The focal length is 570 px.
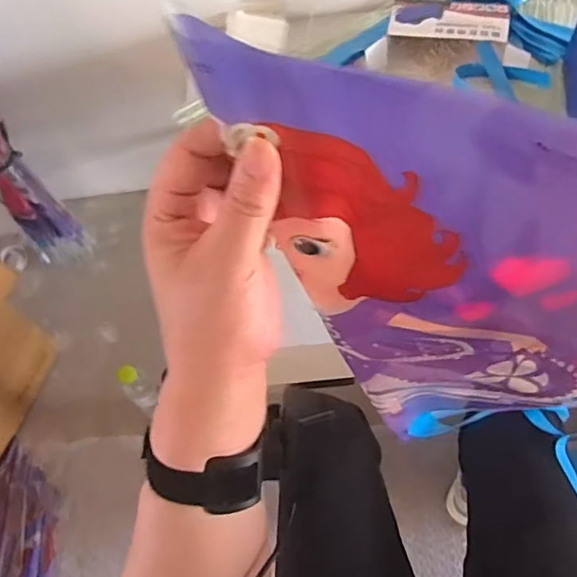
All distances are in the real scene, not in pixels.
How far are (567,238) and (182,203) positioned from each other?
0.211 metres

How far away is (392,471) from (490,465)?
484mm

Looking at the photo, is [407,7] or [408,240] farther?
[407,7]

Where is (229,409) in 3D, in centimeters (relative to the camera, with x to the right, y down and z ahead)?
(-2.9, 6.2, 29.1)

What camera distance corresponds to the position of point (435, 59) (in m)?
1.062

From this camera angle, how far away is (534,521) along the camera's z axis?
0.603m

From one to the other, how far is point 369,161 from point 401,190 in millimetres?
26

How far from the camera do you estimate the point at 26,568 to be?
1110 mm

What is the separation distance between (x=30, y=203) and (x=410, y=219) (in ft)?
3.998

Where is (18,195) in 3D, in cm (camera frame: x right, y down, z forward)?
(-58.3, -19.8, 130.6)

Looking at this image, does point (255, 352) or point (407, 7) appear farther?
point (407, 7)

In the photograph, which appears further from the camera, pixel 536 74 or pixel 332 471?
pixel 536 74

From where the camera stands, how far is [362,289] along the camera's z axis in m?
0.330

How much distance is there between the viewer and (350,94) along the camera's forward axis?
8.88 inches

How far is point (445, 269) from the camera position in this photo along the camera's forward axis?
1.043ft

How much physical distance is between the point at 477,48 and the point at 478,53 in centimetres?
1.5

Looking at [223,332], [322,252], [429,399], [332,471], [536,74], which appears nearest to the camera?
[223,332]

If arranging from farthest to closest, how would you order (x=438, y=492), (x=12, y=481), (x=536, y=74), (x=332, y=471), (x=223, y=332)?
1. (x=12, y=481)
2. (x=438, y=492)
3. (x=536, y=74)
4. (x=332, y=471)
5. (x=223, y=332)

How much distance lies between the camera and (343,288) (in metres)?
0.334

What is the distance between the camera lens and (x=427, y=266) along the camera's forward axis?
31.5 centimetres

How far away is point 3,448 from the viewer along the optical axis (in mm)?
1240

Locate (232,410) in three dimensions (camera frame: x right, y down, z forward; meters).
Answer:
(-0.028, 0.063, 0.293)

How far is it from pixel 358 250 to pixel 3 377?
1.082m
